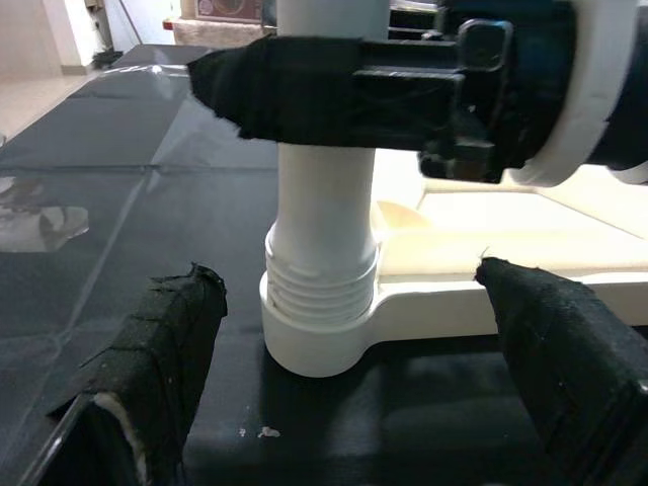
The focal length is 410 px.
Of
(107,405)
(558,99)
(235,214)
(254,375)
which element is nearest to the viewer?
(107,405)

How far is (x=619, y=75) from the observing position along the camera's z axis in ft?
0.298

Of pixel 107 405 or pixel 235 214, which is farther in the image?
pixel 235 214

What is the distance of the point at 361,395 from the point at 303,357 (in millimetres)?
33

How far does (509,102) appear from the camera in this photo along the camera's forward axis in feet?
0.314

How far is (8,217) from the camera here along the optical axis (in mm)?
286

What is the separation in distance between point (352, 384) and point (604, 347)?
14.3 cm

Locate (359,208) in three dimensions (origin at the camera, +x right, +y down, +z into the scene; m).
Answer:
(0.012, -0.014, 0.156)

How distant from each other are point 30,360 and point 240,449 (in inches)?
4.39

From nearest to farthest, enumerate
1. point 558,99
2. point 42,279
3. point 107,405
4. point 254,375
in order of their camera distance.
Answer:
point 107,405, point 558,99, point 254,375, point 42,279

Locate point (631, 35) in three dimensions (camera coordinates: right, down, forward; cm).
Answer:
(6.6, -4.6, 8.9)

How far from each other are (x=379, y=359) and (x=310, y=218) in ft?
0.302

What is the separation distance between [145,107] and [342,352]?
441 mm

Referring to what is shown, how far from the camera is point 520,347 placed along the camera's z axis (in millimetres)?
84

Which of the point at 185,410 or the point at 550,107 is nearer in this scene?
the point at 185,410

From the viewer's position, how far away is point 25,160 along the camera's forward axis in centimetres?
36.0

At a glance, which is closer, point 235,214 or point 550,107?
point 550,107

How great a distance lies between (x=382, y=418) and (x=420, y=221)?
124mm

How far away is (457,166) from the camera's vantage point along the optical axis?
0.094 meters

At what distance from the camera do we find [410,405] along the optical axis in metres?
0.187

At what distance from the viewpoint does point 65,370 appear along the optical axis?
188 mm

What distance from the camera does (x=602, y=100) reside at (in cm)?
9.2

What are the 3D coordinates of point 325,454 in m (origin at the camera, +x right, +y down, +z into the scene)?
(-0.001, 0.086, 0.167)
